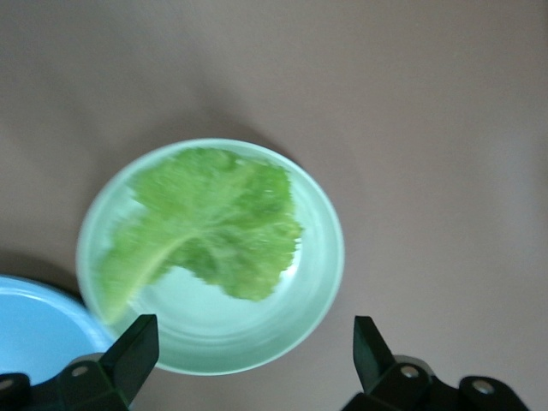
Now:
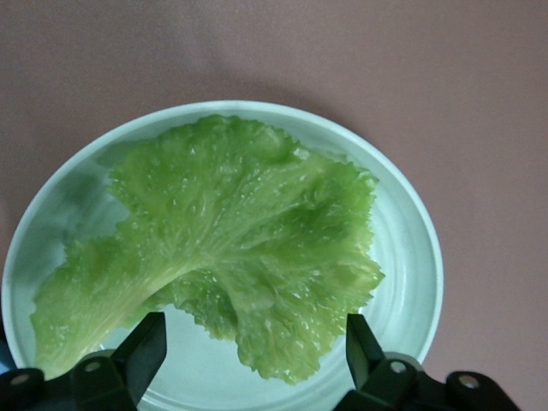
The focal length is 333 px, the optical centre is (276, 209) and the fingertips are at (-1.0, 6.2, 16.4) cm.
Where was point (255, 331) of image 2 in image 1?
[229, 272]
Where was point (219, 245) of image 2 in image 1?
[201, 222]
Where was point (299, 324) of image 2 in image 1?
[256, 266]
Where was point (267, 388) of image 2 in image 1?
[245, 315]
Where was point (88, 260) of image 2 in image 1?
[126, 242]
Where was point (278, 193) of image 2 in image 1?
[231, 187]
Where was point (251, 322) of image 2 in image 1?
[225, 267]
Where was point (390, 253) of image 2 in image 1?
[309, 216]
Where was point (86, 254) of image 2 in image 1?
[124, 239]
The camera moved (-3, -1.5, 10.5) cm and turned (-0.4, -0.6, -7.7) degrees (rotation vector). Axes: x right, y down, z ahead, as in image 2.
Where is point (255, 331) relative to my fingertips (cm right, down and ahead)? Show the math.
Match in image 1: (229, 272)
Lens distortion: small
Corrected for the turn = (229, 272) rotated by (0.4, 0.6, 7.7) degrees = (225, 263)
Shift in y = 263 - 331 = -68 px
Pixels from centre = 263 - 209 = 54 px
Depth = (focal length × move down - pixels from centre × move ahead) / shift = (333 × (-1.5) - 54 × 10.5) / (-68) = (-499.5 - 567) / (-68) = -1066.5 / (-68) = 15.7 cm
Right of the camera = (x - centre x) × depth / focal length = (255 - 276) × 15.7 / 333 = -1.0 cm
Down from the camera = (y - centre y) × depth / focal length = (331 - 209) × 15.7 / 333 = 5.8 cm
Offset = (right, down, depth) - fingertips = (-1.0, 5.8, 15.7) - (-1.0, 6.2, 16.4) = (0.0, -0.4, -0.7) cm
Is that point where the fingertips would close? yes
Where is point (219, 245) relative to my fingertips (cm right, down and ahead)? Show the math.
Match in image 1: (201, 222)
Lens distortion: small
Corrected for the turn = (201, 222) rotated by (0.4, 0.6, 7.7) degrees = (204, 210)
Shift in y = 210 - 245 = -35 px
Pixels from centre = 210 - 209 = 1 px
Depth = (focal length × move down - pixels from centre × move ahead) / shift = (333 × (-1.5) - 1 × 10.5) / (-35) = (-499.5 - 10.5) / (-35) = -510 / (-35) = 14.6 cm
Right of the camera = (x - centre x) × depth / focal length = (219 - 276) × 14.6 / 333 = -2.5 cm
Down from the camera = (y - centre y) × depth / focal length = (245 - 209) × 14.6 / 333 = 1.6 cm
Offset = (right, down, depth) - fingertips = (-2.5, 1.6, 14.6) - (-1.0, 6.2, 16.4) = (-1.5, -4.6, -1.8) cm
Is that point where the fingertips would close? no
